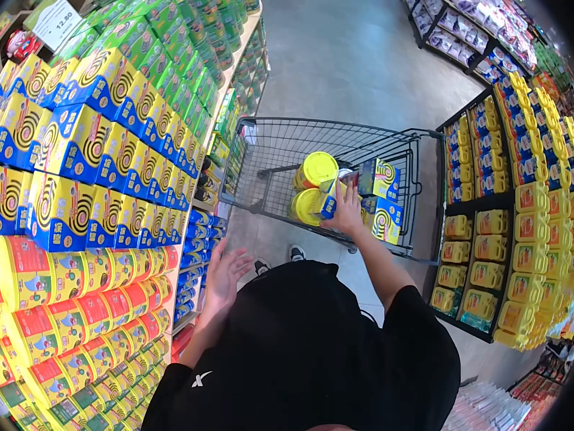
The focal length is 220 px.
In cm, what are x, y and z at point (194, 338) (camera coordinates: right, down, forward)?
(-19.1, 25.9, 38.1)

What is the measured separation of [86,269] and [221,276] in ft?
1.02

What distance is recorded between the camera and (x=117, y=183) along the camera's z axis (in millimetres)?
379

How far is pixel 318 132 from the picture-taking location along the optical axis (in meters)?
1.83

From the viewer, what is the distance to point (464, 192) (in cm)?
115.6

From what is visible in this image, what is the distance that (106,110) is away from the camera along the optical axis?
0.927ft

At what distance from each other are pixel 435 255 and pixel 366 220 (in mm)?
280

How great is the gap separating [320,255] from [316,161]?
79.2 cm

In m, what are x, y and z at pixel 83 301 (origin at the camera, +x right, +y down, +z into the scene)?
(-0.469, 0.205, 0.315)

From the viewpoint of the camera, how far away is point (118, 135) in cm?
33.7

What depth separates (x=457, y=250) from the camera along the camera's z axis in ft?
3.79

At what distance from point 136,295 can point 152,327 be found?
16.8 cm

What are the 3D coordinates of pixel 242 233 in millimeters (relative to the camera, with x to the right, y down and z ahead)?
(-308, 124, 1496)

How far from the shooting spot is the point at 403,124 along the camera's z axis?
1.53 m

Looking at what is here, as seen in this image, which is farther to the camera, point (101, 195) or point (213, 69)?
point (213, 69)

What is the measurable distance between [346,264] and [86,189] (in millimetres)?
1413

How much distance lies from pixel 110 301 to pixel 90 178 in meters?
0.34

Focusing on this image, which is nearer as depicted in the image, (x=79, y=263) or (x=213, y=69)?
(x=79, y=263)

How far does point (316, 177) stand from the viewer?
80.9cm

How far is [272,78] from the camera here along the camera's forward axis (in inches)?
61.05
